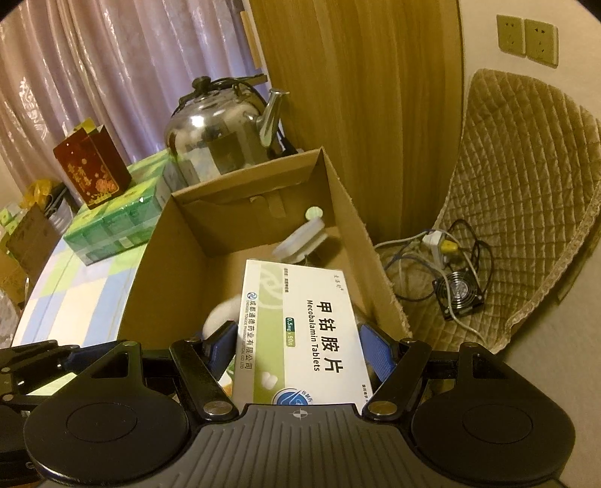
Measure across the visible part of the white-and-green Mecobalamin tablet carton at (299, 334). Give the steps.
Actual size ≈ 5.6 cm
Endpoints: (239, 330), (359, 339)
Apparent size = √((359 − 239)² + (339 − 330)²) = 120 px
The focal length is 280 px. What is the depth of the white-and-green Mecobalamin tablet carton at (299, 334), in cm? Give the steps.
Distance from the camera = focal length × actual size / apparent size = 280 × 5.6 / 120 = 13.1 cm
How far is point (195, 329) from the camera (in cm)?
32.6
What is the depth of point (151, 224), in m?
0.471
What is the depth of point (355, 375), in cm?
11.6
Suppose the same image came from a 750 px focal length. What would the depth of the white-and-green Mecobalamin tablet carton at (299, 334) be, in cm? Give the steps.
Distance from the camera = focal length × actual size / apparent size = 750 × 5.6 / 120 = 35.0 cm
